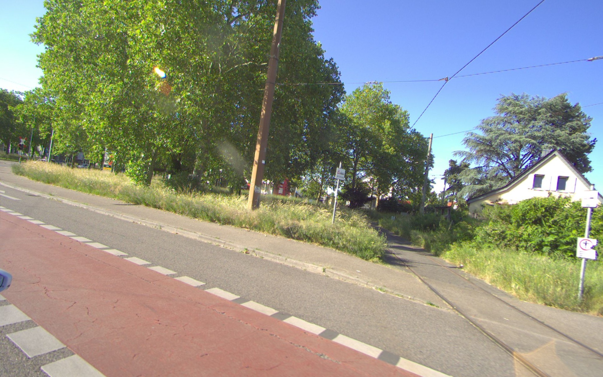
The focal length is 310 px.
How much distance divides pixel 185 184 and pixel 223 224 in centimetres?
730

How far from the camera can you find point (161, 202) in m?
13.2

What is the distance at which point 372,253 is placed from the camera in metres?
8.81

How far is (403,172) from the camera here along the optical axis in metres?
41.5

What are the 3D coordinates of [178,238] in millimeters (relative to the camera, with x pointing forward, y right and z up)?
(8503, -3405, -1096)

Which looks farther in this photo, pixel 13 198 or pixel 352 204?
pixel 352 204

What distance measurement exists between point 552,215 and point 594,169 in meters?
40.5

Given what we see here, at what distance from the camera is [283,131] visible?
60.2 feet

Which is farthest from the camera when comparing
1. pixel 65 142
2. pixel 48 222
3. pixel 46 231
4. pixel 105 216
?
pixel 65 142

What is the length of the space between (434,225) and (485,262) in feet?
27.2

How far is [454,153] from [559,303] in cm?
3829

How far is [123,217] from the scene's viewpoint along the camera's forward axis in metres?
10.8

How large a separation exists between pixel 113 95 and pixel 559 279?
72.5 ft

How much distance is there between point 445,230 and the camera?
50.1 feet

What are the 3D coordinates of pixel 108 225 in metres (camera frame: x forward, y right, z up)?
(9.00, -5.64, -0.80)

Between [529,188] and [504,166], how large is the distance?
39.1 ft

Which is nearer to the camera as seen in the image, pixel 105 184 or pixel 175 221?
pixel 175 221

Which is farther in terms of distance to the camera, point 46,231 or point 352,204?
point 352,204

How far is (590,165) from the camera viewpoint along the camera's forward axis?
39687 mm

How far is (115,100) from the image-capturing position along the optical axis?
56.0 feet

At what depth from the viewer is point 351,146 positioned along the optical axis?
41.4m

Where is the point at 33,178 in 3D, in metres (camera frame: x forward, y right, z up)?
(21.11, -18.35, 1.22)

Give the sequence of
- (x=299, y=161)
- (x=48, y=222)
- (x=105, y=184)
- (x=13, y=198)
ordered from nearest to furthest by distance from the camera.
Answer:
(x=48, y=222), (x=13, y=198), (x=105, y=184), (x=299, y=161)
